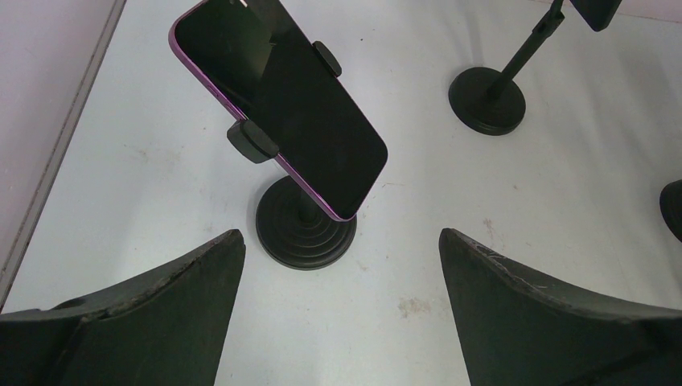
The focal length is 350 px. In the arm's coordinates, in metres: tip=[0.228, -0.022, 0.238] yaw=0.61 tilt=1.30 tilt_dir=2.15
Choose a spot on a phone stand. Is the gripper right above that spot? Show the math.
Phone stand: at (306, 240)
Where the gripper would land: (311, 300)
Offset right in the image ≈ -0.007 m
Offset up in the image ≈ 0.060 m
Image right, in the arm's axes = (cos(yaw), sin(yaw)) = (cos(0.61), sin(0.61)) = (0.820, 0.573)
Image up, in the arm's axes = (-sin(yaw), cos(yaw)) = (-0.573, 0.820)
Move = offset right × image right + offset up × image up = -0.007 × (0.820, 0.573) + 0.060 × (-0.573, 0.820) = (-0.040, 0.045) m
Goal = tip + move = (0.228, -0.022) + (-0.040, 0.045) = (0.188, 0.023) m
Distance to move = √((-0.040)² + 0.045²) = 0.060 m
Lined up (within 0.02 m)? 0.060 ≥ 0.02, so no
